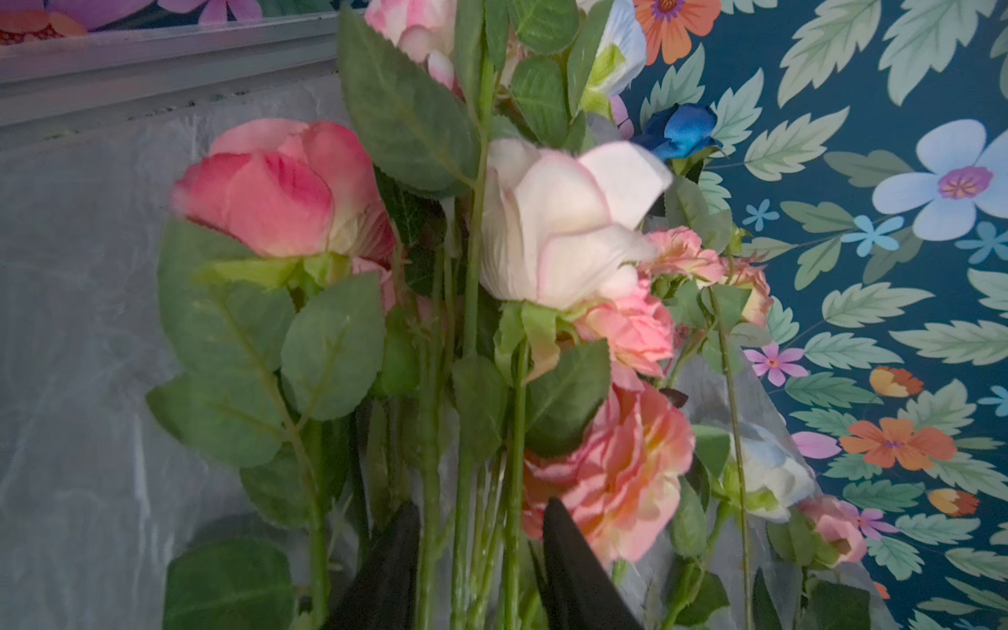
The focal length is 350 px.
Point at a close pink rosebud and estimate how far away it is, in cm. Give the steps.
Pixel: (631, 322)
Edge pixels: (610, 301), (656, 376)
Size in the image = √((656 - 610)² + (376 - 301)²) = 88 px
True size ≈ 3.9 cm
Depth = focal length · true size / size in the image = 350 · 3.9 / 88 = 15.5 cm
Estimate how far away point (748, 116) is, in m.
0.32
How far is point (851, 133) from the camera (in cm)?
28.7
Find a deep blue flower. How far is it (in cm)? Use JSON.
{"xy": [677, 132], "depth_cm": 29.8}
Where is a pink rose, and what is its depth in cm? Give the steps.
Pixel: (281, 187)
Edge pixels: (281, 257), (288, 120)
Size in the image = √((288 - 281)² + (257 - 120)²) = 137 px
True size ≈ 5.2 cm
Depth = focal length · true size / size in the image = 350 · 5.2 / 137 = 13.3 cm
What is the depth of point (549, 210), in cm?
11.3
